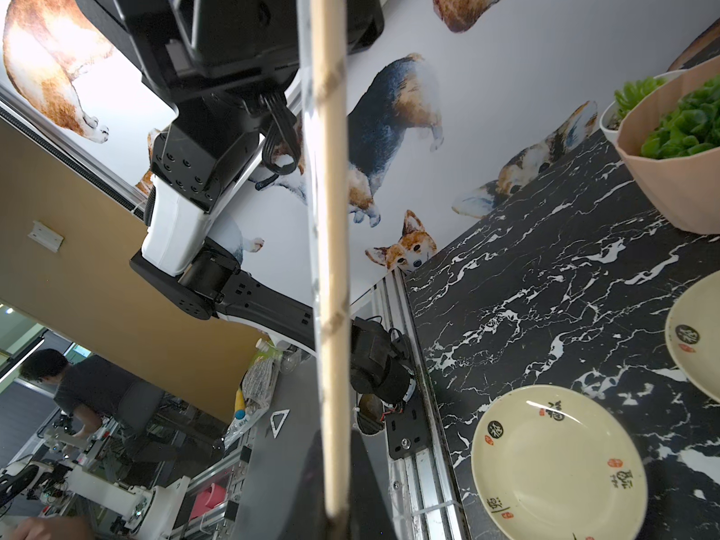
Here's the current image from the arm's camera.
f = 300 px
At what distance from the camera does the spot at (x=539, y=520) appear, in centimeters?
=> about 29.5 cm
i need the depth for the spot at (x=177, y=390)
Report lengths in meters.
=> about 1.155 m
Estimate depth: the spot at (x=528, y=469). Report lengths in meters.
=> about 0.327 m
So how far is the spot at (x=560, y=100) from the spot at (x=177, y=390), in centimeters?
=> about 143.8 cm
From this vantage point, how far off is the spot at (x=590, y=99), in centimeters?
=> about 58.0 cm
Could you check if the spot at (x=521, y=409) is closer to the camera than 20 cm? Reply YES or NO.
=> NO
